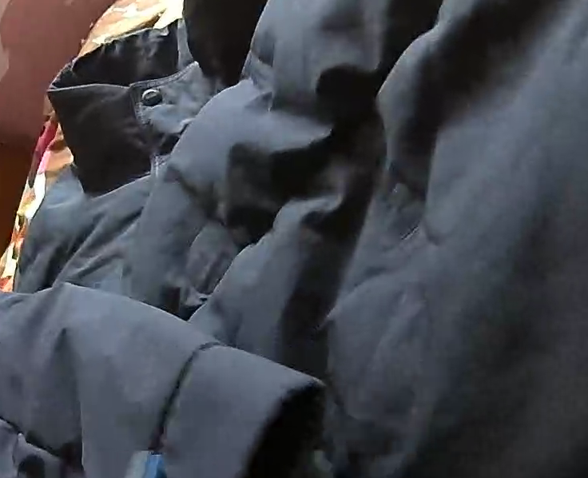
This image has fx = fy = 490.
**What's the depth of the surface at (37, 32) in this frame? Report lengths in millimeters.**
Approx. 1073 millimeters.

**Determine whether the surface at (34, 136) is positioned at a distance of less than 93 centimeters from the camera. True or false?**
False.

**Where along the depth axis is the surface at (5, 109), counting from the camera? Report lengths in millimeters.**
Approx. 1223 millimeters.

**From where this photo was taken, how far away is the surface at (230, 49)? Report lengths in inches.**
Approx. 11.2 inches.

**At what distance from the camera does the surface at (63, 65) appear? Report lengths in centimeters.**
Approx. 115.8 centimeters.

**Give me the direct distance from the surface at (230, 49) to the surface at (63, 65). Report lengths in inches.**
Approx. 43.2 inches.

